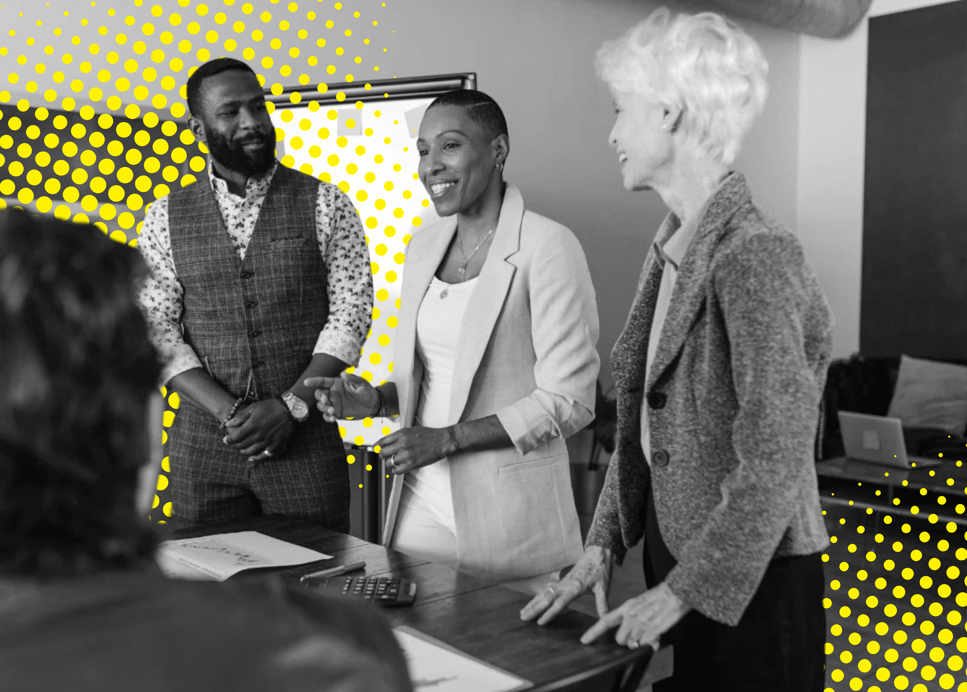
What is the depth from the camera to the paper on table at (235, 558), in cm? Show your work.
Edges: (166, 572), (322, 553)
Actual span across the view ≈ 28.4 cm
Span in pixels = √((322 − 166)² + (572 − 553)²) = 157 px
Focal length ≈ 990 px
Distance from the camera = focal length × actual span ÷ span in pixels = 990 × 28.4 ÷ 157 = 179.1 cm
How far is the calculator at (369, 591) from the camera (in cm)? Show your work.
Edges: (310, 586), (417, 587)
Actual span across the view ≈ 17.1 cm
Span in pixels = √((417 − 310)² + (587 − 586)²) = 107 px
Distance from the camera = focal length × actual span ÷ span in pixels = 990 × 17.1 ÷ 107 = 158.2 cm
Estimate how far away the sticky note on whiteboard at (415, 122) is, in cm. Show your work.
Edges: (425, 102), (412, 138)
Actual span across the view ≈ 14.4 cm
Span in pixels = √((425 − 412)² + (138 − 102)²) = 38 px
Distance from the camera = focal length × actual span ÷ span in pixels = 990 × 14.4 ÷ 38 = 375.2 cm
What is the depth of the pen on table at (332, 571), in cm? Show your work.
Edges: (299, 580), (366, 564)
Actual span across the view ≈ 11.8 cm
Span in pixels = √((366 − 299)² + (580 − 564)²) = 69 px
Distance from the camera = focal length × actual span ÷ span in pixels = 990 × 11.8 ÷ 69 = 169.3 cm
